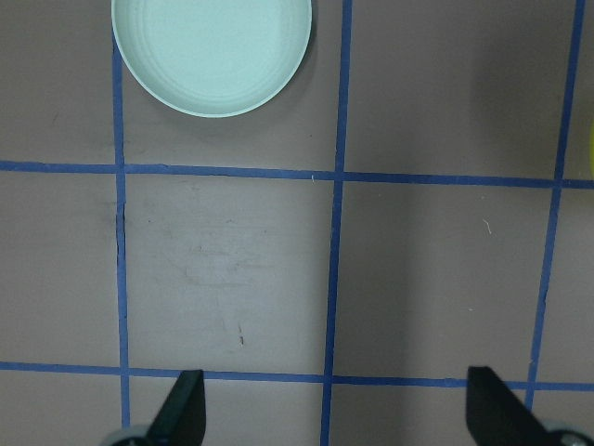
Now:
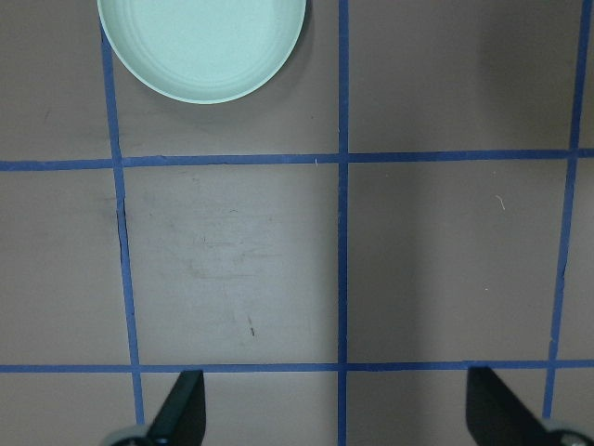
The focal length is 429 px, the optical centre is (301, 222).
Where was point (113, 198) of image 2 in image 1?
[114, 202]
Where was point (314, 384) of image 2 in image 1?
[299, 395]
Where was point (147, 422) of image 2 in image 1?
[136, 424]
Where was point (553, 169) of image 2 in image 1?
[538, 197]
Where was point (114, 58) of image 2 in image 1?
[124, 68]
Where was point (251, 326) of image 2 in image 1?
[240, 335]
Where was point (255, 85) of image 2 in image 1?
[258, 103]
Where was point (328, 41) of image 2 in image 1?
[330, 64]
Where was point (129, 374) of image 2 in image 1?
[118, 377]
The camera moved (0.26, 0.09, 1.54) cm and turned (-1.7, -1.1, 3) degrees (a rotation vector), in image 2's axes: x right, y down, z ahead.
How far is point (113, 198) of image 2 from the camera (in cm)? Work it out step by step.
Same point in image 1: (114, 202)
Lens distortion: small
Corrected for the turn = (114, 202) rotated by (1.7, 1.1, -3) degrees = (122, 199)
Shift in x = 122 - 113 = 9 px, too small to triangulate
Depth by eye ≈ 46.5 cm
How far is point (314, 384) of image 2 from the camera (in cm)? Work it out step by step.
Same point in image 1: (299, 395)
Lens distortion: small
Corrected for the turn = (299, 395) rotated by (1.7, 1.1, -3) degrees = (316, 380)
Shift in y = 380 - 384 = -4 px, too small to triangulate
Depth by eye ≈ 50.1 cm
